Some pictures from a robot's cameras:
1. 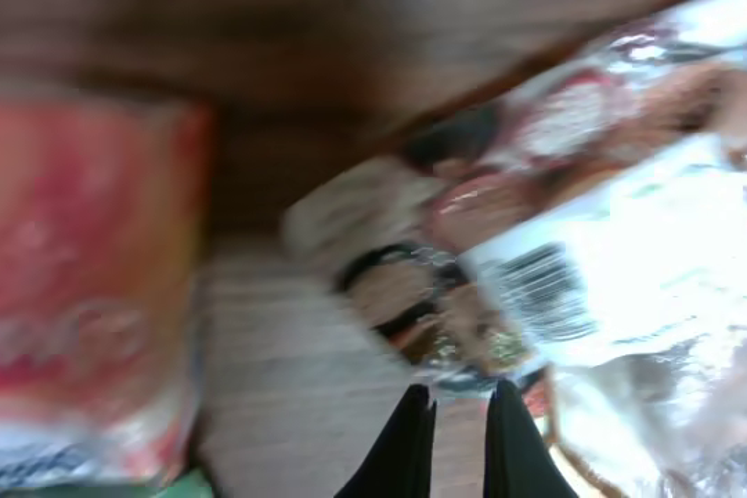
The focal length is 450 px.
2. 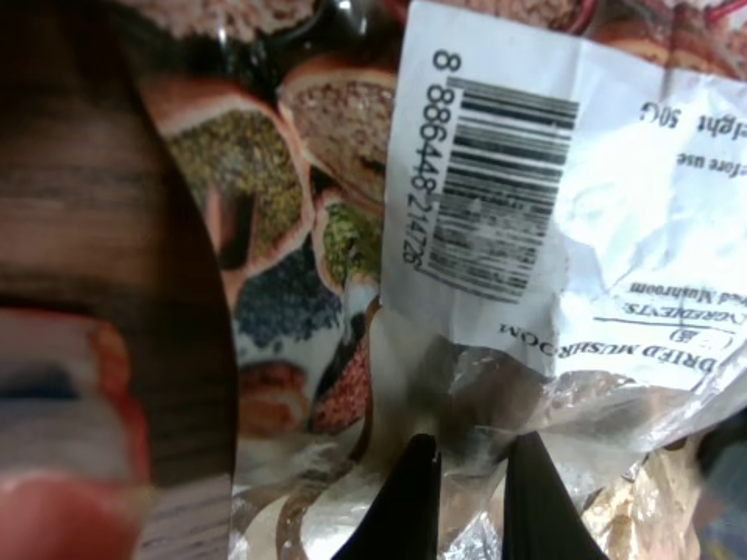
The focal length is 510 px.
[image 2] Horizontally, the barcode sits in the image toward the right.
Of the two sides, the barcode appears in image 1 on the right.
